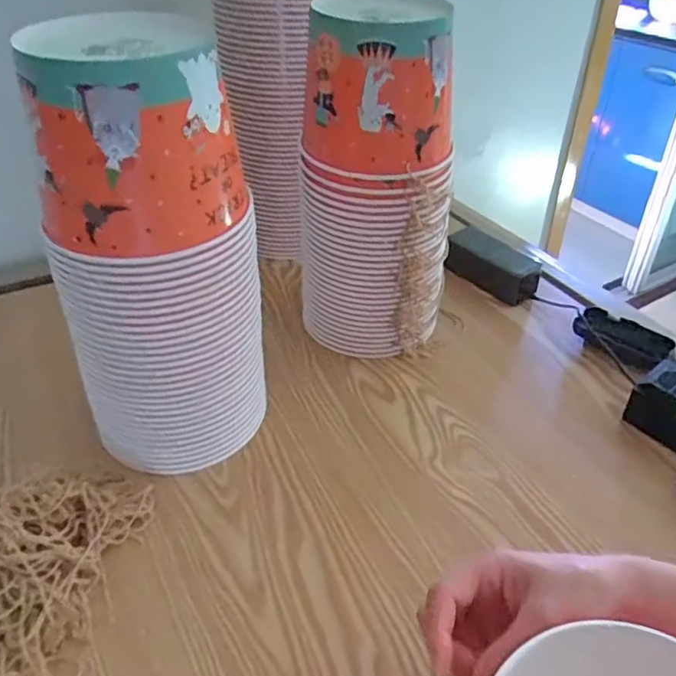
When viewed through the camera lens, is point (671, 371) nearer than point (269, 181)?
Yes

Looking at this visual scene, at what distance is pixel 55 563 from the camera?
47.6 centimetres

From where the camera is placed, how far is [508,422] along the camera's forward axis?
0.633 m

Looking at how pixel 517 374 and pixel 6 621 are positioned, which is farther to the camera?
pixel 517 374

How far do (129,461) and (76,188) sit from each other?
274 mm

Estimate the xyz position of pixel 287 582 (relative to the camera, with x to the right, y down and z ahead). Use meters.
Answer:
(-0.039, 0.192, 0.498)

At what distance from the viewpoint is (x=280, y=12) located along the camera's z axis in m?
0.703

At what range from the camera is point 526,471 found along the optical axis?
0.582m

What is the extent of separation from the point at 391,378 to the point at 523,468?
169 millimetres

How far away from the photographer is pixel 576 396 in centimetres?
66.9

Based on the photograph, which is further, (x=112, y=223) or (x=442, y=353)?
(x=442, y=353)

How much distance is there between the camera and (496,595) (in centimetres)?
36.5

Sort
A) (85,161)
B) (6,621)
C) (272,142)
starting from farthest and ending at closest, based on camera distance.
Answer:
(272,142) → (6,621) → (85,161)

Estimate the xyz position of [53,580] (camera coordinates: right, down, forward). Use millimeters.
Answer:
(-209, 177, 470)

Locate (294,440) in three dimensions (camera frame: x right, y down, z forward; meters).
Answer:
(-0.042, 0.100, 0.610)

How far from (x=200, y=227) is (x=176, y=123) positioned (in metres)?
0.076

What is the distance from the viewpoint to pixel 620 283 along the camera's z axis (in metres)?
2.292

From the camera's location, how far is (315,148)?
58.3 cm

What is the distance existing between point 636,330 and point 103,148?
1.969ft

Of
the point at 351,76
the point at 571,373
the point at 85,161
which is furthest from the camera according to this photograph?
the point at 571,373

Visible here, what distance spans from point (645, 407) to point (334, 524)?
0.335 metres

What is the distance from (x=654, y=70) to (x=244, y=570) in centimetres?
241.3

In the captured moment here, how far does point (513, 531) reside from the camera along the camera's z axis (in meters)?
0.535
